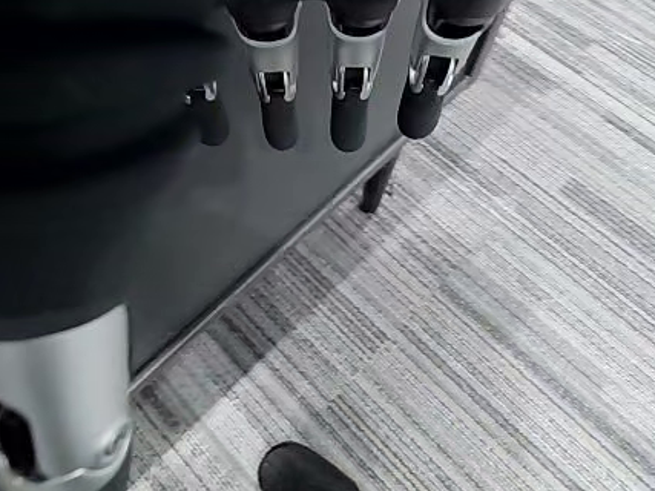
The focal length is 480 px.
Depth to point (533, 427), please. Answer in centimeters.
I'd say 53.8cm.
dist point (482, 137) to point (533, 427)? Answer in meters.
It comes to 0.372m.
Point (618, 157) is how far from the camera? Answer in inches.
I'd estimate 26.0in.
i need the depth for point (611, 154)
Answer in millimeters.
Roughly 662mm.
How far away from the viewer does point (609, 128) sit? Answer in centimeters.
Estimated at 67.6cm.
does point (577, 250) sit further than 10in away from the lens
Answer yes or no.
yes
